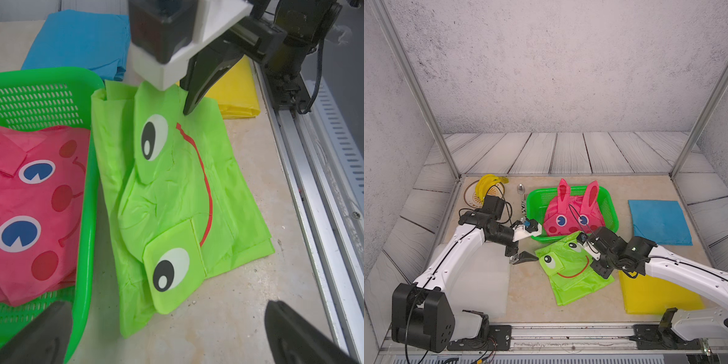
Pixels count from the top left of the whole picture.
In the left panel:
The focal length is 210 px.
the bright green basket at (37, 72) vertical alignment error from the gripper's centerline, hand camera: Up by 0.094 metres.
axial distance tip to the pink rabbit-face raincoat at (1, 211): 0.175 metres.
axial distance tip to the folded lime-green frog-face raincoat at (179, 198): 0.128 metres.
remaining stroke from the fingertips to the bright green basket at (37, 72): 0.292 metres.
